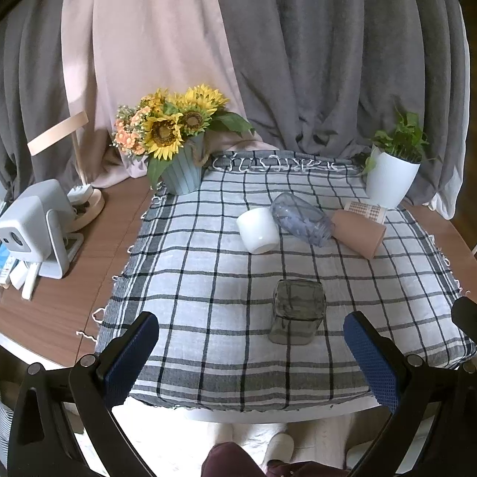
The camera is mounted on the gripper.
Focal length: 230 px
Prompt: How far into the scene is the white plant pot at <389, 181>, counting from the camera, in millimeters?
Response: 470 mm

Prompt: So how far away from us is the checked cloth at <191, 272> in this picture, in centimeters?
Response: 38.8 cm

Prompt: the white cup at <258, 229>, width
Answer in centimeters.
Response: 6.3 cm

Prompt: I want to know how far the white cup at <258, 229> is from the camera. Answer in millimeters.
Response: 379 mm

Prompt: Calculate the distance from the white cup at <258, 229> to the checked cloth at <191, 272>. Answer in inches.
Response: 5.5 in

